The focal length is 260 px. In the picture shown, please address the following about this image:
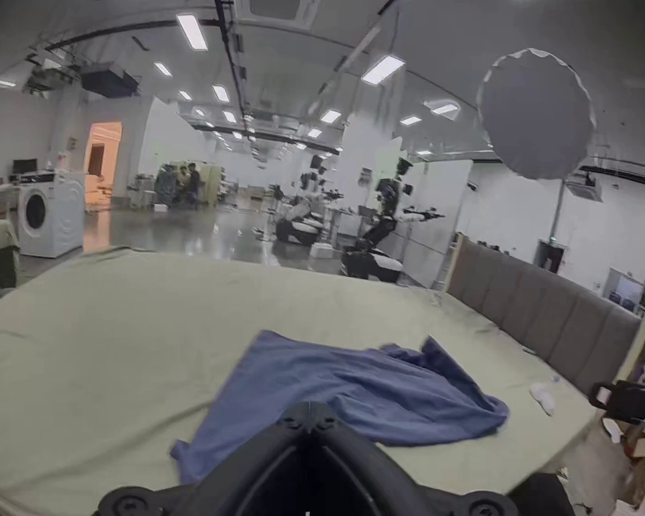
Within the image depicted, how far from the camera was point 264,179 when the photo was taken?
7773 mm

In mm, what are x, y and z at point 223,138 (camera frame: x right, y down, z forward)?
(-3032, -3843, 7294)

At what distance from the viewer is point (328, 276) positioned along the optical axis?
125.5 centimetres

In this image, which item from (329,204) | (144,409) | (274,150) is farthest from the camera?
(274,150)

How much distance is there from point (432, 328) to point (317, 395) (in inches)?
25.12

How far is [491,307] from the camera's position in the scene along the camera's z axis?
1.132 metres

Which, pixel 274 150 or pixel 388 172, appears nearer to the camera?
pixel 388 172

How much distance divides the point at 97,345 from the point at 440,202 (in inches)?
140.87

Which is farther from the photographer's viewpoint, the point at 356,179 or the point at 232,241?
the point at 356,179

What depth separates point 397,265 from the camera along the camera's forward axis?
2.991 meters

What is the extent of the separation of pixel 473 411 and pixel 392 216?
2.706 metres

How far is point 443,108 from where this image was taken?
7162 millimetres

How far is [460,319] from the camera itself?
1.053m

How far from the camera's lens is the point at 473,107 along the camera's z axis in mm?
6748

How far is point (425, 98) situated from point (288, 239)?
6750 mm

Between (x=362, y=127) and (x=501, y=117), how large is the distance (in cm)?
543.1

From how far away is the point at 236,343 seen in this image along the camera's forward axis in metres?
0.531

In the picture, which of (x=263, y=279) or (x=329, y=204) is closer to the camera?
(x=263, y=279)

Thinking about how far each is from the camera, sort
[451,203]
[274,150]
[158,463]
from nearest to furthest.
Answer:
[158,463] → [451,203] → [274,150]

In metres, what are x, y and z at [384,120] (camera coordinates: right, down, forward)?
(1.604, -3.609, 6.095)

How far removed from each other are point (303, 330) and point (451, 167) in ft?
10.672

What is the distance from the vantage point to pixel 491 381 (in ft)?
1.916

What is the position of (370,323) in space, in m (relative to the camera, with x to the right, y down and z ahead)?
(0.157, 0.209, 0.808)
